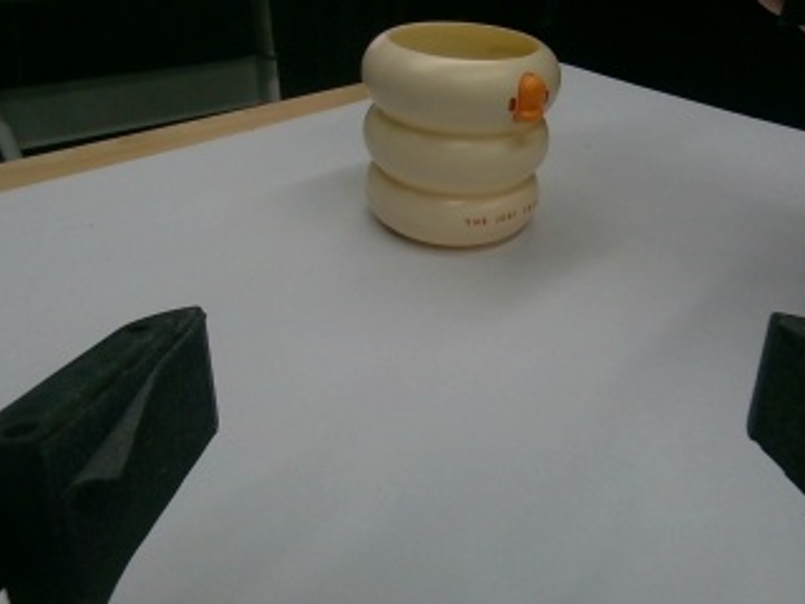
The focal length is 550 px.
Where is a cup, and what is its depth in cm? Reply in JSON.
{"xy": [459, 79], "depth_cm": 24.8}
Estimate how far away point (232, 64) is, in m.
1.649
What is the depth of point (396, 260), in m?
0.298
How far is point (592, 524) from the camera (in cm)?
18.0
